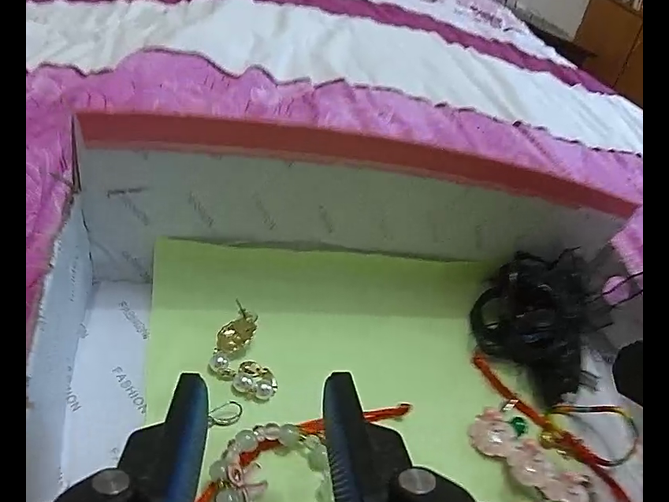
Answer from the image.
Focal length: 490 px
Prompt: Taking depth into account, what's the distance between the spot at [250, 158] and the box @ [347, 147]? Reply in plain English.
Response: The Euclidean distance from the spot at [250, 158] to the box @ [347, 147] measures 36mm.

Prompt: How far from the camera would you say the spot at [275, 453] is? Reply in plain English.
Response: Along the camera's viewing axis, the spot at [275, 453] is 164mm out.

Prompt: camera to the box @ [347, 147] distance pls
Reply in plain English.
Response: The box @ [347, 147] sits 177mm from the camera.

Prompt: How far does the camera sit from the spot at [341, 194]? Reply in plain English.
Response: The camera's distance to the spot at [341, 194] comes out to 195mm.

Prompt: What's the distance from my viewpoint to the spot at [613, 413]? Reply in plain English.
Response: The spot at [613, 413] is at a depth of 226mm.

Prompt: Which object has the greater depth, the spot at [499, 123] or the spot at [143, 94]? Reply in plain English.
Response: Measured from the camera, the farther of the spot at [499, 123] and the spot at [143, 94] is the spot at [499, 123].

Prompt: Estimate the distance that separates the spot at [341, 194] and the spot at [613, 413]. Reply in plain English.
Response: The distance separating the spot at [341, 194] and the spot at [613, 413] is roughly 192mm.

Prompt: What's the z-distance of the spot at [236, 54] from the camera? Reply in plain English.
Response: In camera coordinates, the spot at [236, 54] has a depth of 414mm.

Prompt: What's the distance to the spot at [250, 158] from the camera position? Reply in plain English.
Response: The camera sees the spot at [250, 158] at a depth of 172mm.

